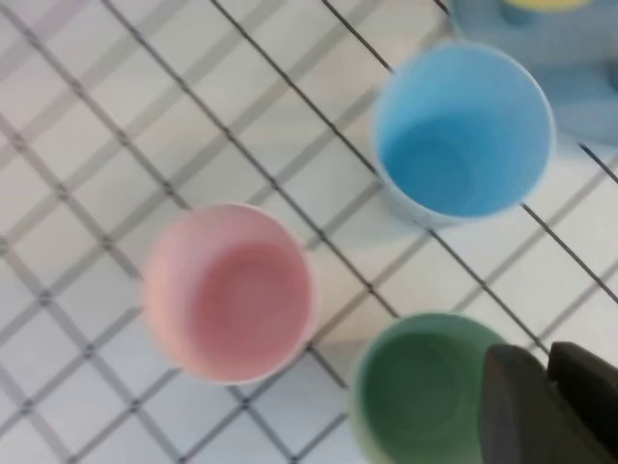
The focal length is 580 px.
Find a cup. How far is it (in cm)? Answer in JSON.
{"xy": [230, 295], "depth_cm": 33.3}
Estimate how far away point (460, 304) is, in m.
0.34
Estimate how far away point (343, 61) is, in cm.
36.4
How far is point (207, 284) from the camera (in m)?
0.32
